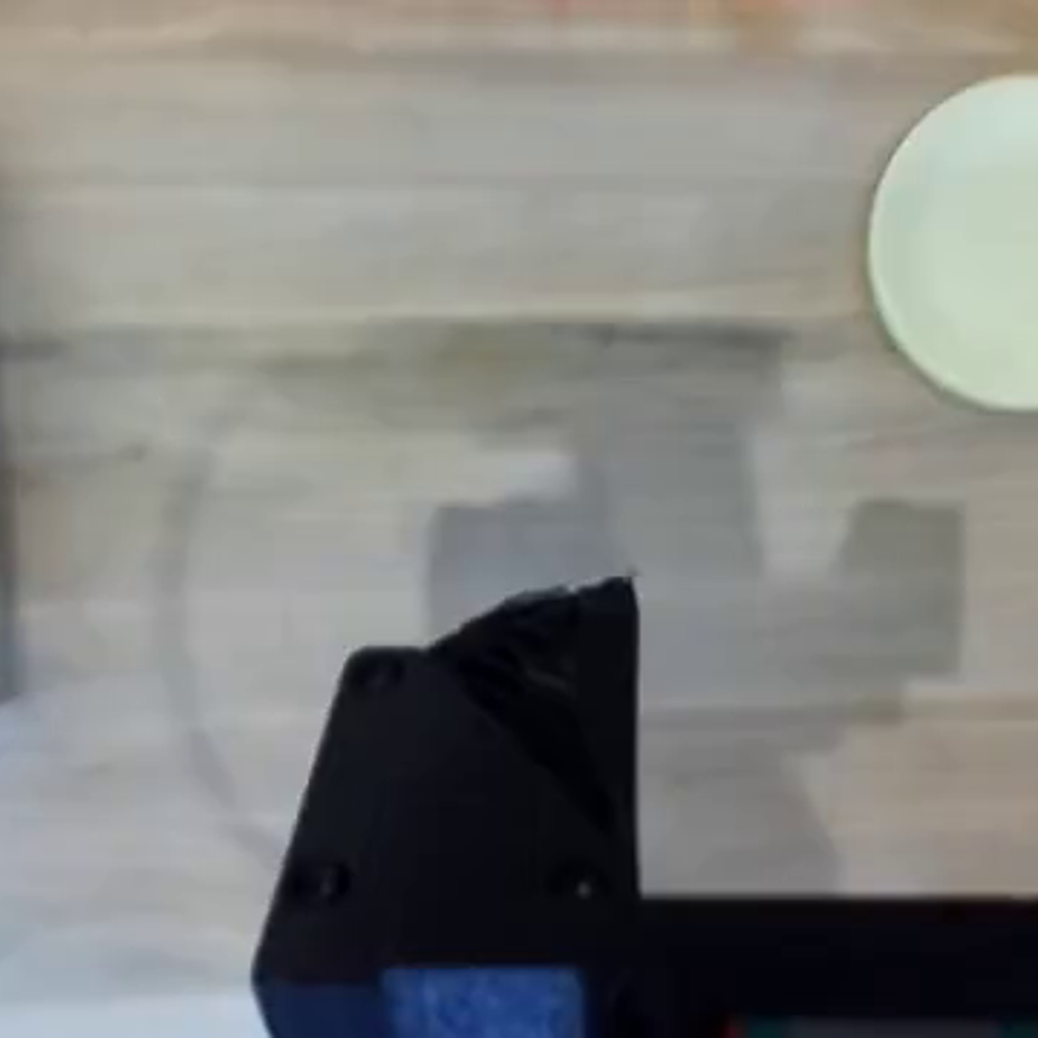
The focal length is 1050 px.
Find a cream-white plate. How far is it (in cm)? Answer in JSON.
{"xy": [1030, 206], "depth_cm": 37.5}
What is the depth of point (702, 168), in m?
0.37
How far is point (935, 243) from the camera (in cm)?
37.4
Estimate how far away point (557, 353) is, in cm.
37.2
